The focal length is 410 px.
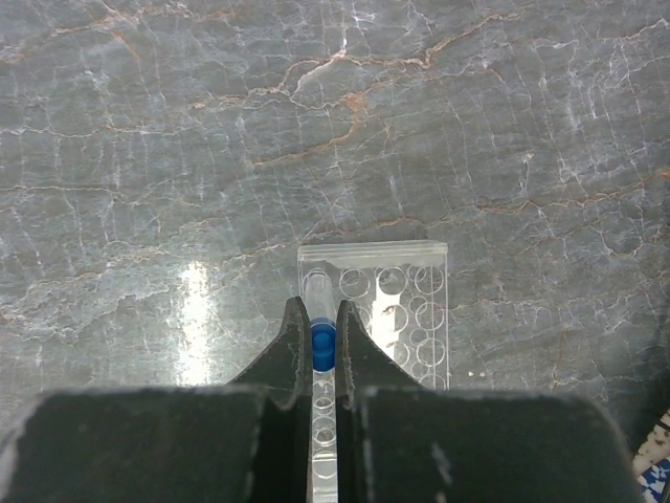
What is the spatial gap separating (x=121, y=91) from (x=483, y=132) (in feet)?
0.674

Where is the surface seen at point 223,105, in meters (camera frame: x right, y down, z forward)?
(-0.061, -0.082, 0.229)

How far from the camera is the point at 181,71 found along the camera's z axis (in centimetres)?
22.7

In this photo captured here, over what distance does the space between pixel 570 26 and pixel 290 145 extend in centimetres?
17.4

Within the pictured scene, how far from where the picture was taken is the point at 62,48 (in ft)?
0.733

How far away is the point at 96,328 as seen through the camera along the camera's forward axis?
23.6cm

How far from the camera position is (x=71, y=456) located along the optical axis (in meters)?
0.031

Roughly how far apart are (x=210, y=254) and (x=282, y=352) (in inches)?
6.02

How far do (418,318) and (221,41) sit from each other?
193 millimetres

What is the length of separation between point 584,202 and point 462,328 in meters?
0.104

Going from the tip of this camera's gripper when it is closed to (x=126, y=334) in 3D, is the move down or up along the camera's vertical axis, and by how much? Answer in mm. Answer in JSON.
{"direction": "down", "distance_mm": 27}

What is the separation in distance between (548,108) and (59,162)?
11.05 inches

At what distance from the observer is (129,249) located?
23.3cm

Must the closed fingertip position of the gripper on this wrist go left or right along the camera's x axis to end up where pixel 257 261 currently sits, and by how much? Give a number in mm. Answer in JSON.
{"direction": "left", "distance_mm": 42}

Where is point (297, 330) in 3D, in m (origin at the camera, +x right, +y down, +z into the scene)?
(-0.009, 0.021, 0.110)

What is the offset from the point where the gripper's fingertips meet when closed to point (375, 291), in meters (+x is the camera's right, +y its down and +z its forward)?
(0.027, 0.002, 0.091)

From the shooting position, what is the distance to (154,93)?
22.7cm

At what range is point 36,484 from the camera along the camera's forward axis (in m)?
0.030

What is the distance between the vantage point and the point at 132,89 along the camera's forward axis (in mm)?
226

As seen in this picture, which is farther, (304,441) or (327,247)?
(327,247)

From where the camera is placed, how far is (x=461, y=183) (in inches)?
9.31

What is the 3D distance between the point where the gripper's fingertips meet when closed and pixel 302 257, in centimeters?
9.1

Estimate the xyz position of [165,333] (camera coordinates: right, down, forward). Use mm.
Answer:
(-97, 47, 237)

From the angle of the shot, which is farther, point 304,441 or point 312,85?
point 312,85

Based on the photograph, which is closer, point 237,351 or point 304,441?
point 304,441
